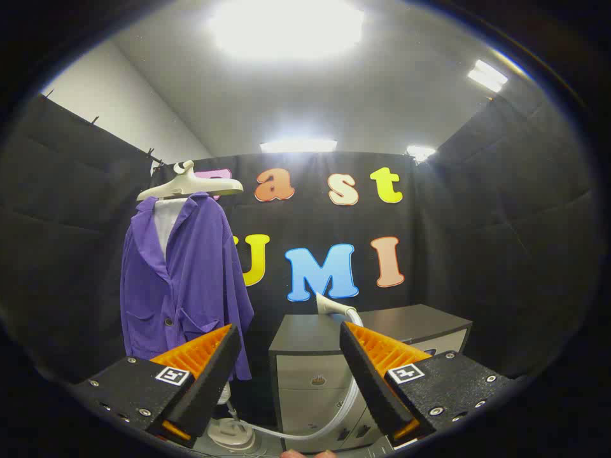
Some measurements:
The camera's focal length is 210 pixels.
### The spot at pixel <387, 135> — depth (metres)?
2.643

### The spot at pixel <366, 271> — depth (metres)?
1.013

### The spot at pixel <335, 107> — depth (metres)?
2.186

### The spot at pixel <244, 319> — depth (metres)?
0.471

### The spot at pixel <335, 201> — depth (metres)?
1.123

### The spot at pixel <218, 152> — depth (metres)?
3.139

